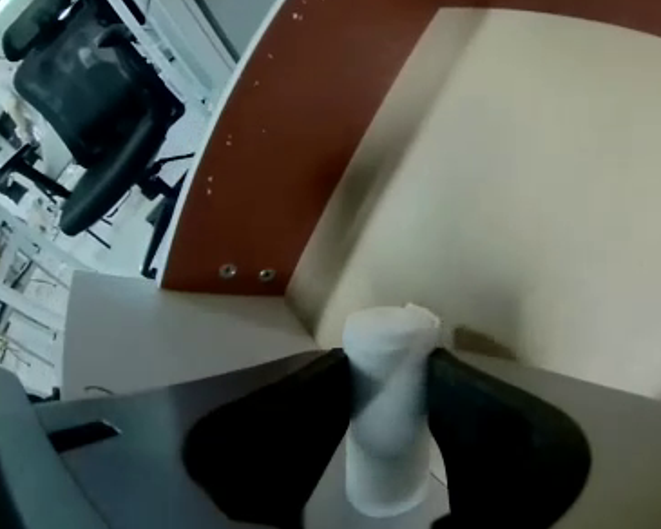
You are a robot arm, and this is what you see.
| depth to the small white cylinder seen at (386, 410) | 4.1 in |
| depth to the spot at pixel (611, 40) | 2.5 in |
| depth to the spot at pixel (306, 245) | 8.8 in |
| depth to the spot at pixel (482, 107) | 4.8 in |
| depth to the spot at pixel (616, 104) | 2.7 in |
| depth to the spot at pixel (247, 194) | 6.8 in |
